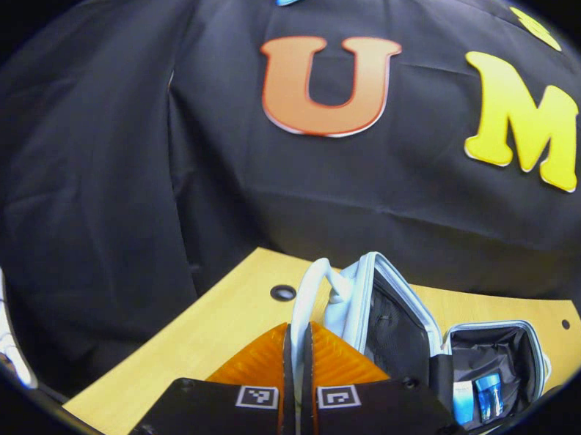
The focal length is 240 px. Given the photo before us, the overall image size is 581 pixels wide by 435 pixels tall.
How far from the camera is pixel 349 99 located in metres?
0.384

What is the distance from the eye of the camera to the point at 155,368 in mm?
217

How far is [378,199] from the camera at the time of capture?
1.399ft

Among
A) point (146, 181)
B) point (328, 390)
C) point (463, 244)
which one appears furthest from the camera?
point (146, 181)

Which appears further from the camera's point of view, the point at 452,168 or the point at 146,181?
the point at 146,181

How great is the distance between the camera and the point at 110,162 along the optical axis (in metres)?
0.424

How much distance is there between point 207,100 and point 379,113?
0.396 m

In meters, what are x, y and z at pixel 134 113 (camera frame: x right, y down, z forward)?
(-0.392, -0.296, 0.426)

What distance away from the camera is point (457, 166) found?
13.39 inches

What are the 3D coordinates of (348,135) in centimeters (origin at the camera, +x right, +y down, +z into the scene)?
(10.9, -18.0, 40.9)

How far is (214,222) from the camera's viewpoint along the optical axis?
1.986ft

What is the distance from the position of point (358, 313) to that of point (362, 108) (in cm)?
39.8

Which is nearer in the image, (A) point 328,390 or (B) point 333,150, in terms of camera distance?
(A) point 328,390

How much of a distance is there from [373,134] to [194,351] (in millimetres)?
514

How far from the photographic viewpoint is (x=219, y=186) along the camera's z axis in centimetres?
55.8

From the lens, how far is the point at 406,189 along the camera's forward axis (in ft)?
1.304

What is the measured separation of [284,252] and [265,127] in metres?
0.339

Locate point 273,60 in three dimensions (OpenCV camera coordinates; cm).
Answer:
(-4.3, -40.1, 40.9)

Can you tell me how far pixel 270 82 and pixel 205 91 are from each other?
17.0 centimetres

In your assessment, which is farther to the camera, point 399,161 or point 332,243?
point 332,243

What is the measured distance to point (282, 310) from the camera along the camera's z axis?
14.80 inches

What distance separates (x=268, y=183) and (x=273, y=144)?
0.320ft

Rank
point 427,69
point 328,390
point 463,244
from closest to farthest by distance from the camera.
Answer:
point 328,390 → point 427,69 → point 463,244
